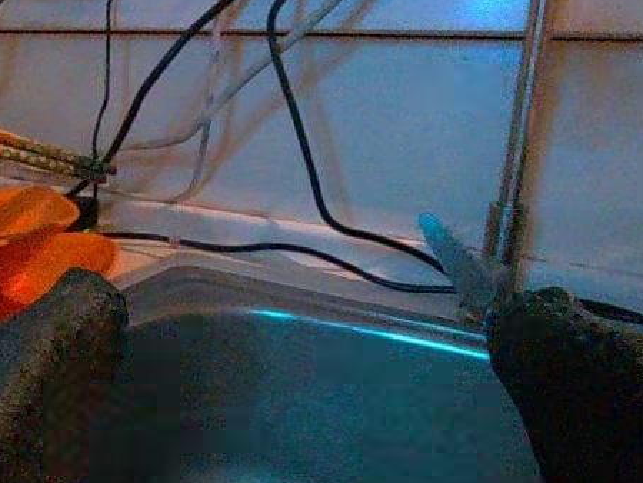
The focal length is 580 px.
Check if point (x=436, y=335) is closer to camera than point (x=257, y=193).
A) Yes
B) No
A
Checking: how far is point (x=280, y=353) from my camera right now?
A) 41.8 cm
B) 65.9 cm
A
Camera distance of point (x=267, y=59)?
A) 24.9 cm
B) 42.0 cm
B
How far away does point (x=403, y=366) sit from the point where this was shot?
A) 18.3 cm
B) 38.9 cm
B
Give me the depth of point (x=493, y=232).
A) 61.9 cm
B) 16.4 cm
C) 25.6 cm
D) 39.8 cm
D
How far from the camera would you say point (x=337, y=83) is?
A) 44.7 cm
B) 30.4 cm
A
Measure point (x=280, y=353) to point (x=493, y=232), straight line.
A) 17.1 cm
B) 4.1 cm
C) 2.0 cm
D) 8.4 cm
A
